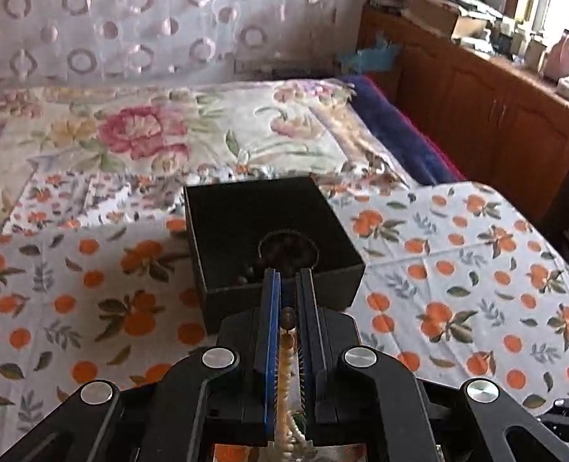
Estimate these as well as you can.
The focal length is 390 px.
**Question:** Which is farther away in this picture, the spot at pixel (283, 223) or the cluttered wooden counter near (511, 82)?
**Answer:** the cluttered wooden counter near (511, 82)

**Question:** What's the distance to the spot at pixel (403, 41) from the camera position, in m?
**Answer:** about 1.786 m

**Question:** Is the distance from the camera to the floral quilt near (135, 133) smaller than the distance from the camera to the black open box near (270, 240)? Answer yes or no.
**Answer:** no

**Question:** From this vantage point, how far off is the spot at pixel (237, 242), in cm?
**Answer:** about 38.4 cm

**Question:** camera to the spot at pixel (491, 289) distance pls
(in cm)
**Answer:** about 37.2 cm

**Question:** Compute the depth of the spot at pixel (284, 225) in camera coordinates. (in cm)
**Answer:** about 39.9 cm

